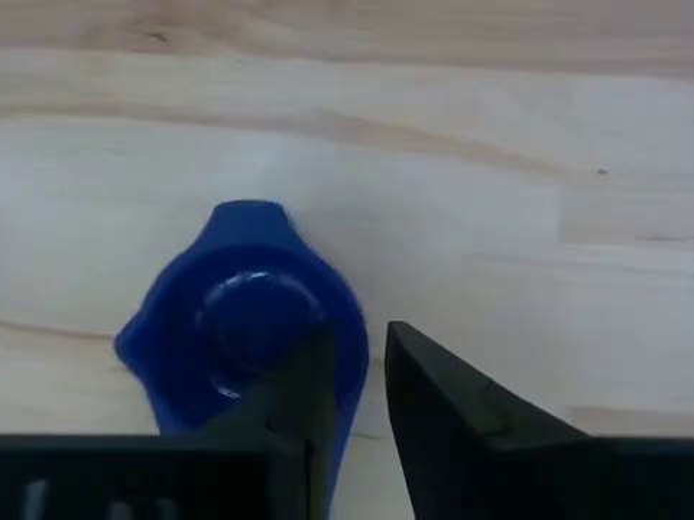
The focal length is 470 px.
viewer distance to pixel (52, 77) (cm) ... 12.8
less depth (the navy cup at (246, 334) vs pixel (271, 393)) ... pixel (271, 393)
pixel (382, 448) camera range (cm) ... 12.4
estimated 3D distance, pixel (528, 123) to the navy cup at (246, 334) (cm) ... 8.9
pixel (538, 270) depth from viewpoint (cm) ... 12.5
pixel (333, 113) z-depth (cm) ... 12.5
